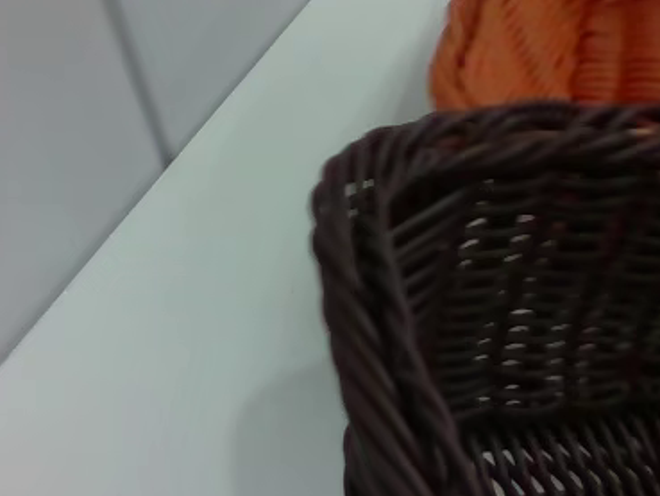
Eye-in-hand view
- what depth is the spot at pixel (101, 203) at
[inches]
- 18.9 inches.
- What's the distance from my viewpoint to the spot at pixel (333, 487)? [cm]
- Looks like 38.3 centimeters.
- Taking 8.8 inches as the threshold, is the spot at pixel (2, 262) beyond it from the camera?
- yes
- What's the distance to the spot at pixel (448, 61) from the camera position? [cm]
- I'd estimate 46.9 centimeters.
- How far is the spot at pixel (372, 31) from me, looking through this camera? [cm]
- Around 53.9 centimeters.
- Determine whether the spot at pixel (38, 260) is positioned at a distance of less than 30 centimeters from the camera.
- no
